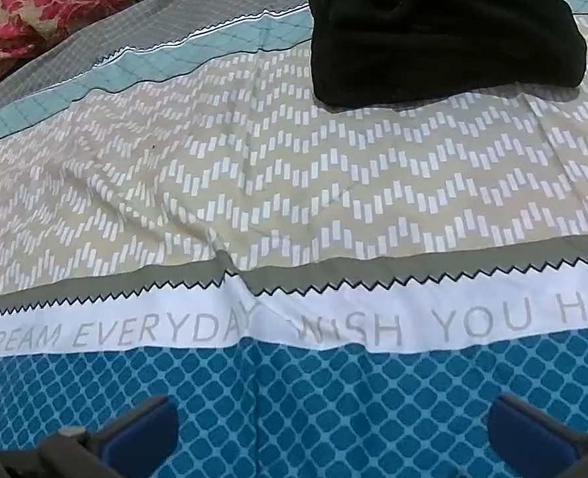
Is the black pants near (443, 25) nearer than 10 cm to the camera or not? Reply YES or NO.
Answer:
NO
